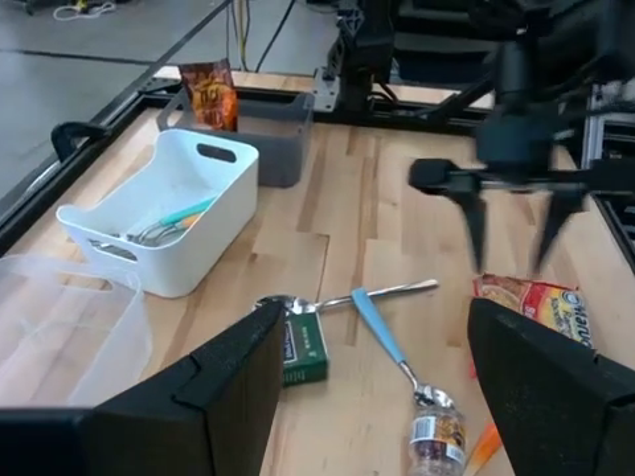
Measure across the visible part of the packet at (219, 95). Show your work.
Physical size ≈ 6.7 cm
Endpoints: (191, 102), (236, 91)
Apparent size = √((236 - 191)² + (102 - 91)²) = 46 px
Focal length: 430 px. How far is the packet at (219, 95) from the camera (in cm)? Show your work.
Distance from the camera = focal length × physical size / apparent size = 430 × 6.7 / 46 = 62.6 cm
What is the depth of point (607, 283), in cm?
48.9
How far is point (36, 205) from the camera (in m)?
0.526
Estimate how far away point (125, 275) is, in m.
0.402
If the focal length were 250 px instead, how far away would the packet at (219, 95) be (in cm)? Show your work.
Distance from the camera = focal length × physical size / apparent size = 250 × 6.7 / 46 = 36.4 cm
